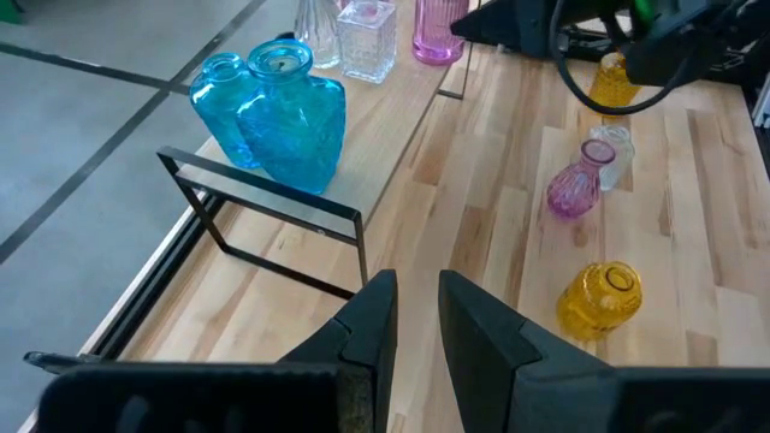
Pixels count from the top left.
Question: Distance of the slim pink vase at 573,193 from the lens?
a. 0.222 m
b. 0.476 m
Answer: b.

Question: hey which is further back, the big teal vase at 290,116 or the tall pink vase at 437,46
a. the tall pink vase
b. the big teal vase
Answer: a.

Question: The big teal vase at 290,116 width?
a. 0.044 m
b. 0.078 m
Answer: b.

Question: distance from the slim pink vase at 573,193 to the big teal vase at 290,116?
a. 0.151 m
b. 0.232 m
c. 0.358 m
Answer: c.

